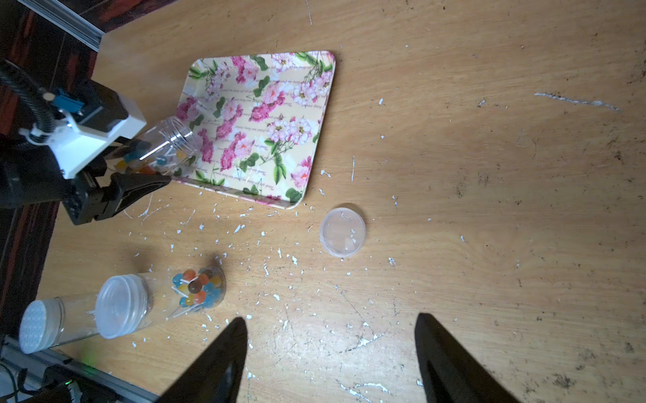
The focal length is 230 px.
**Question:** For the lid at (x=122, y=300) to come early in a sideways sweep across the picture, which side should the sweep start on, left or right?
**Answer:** Left

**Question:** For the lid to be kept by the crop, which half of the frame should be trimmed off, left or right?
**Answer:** Right

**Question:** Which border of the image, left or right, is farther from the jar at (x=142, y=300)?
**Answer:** Right

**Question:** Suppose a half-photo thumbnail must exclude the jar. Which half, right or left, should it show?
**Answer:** Right

